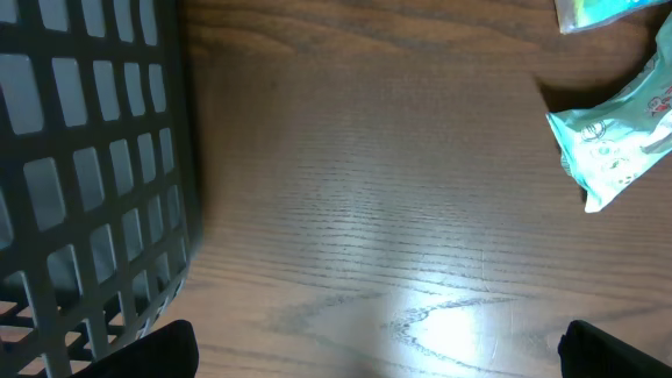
the teal wipes packet near [616, 137] up/down offset (gripper frame): up by 0.015 m
remaining end effector advance to the teal wipes packet near [616, 137]: 0.141 m
the teal wipes packet near [616, 137] left or right of hand: right
